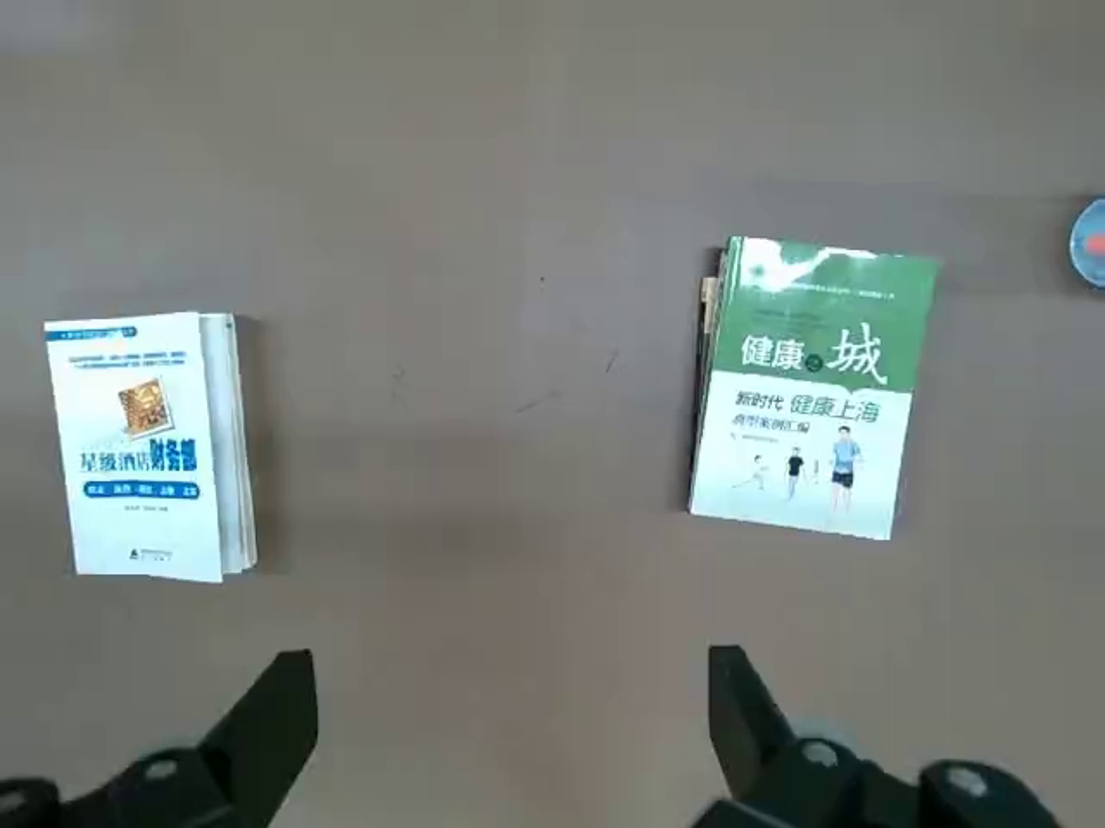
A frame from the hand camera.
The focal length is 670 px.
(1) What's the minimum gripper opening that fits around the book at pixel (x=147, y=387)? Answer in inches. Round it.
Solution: 6 in
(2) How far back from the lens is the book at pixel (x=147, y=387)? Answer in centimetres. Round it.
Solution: 59 cm
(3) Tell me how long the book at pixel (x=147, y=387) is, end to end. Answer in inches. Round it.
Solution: 9 in
